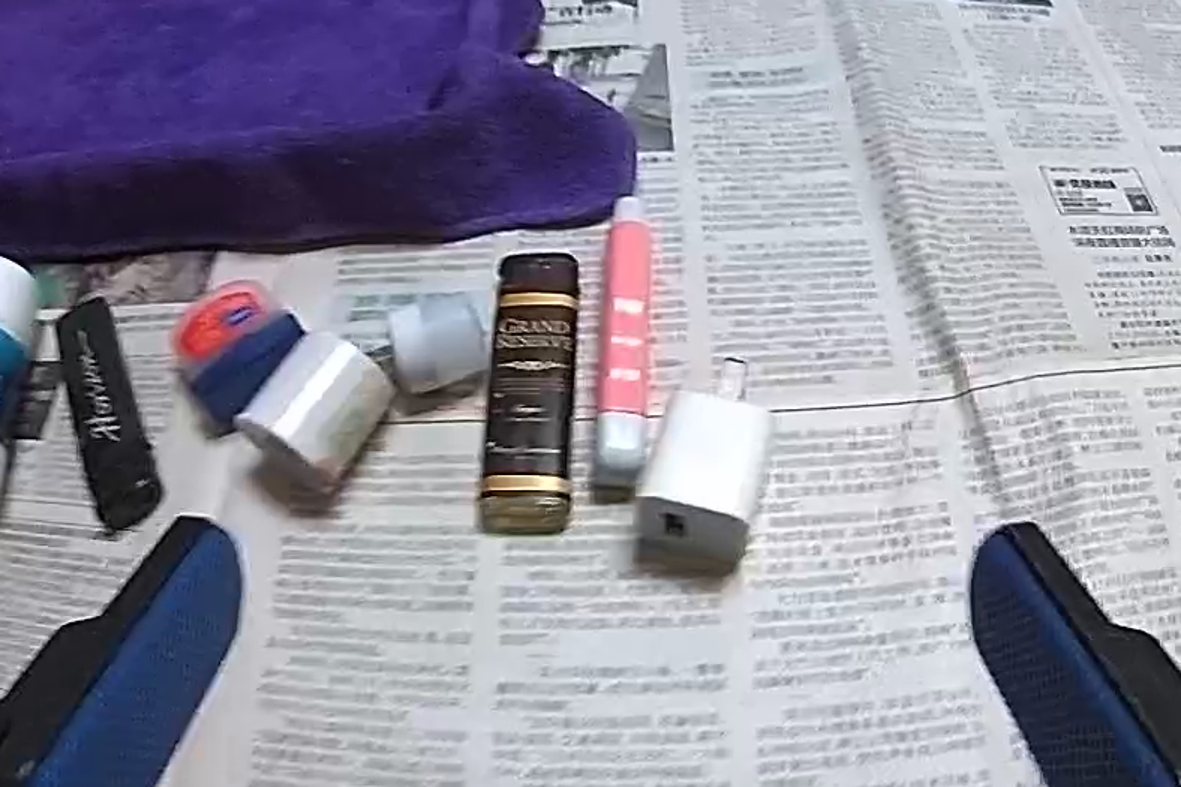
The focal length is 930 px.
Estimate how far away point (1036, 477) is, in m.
0.21
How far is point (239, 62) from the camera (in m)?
0.34
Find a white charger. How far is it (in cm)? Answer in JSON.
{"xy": [700, 490], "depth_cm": 19.2}
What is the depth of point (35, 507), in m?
0.23
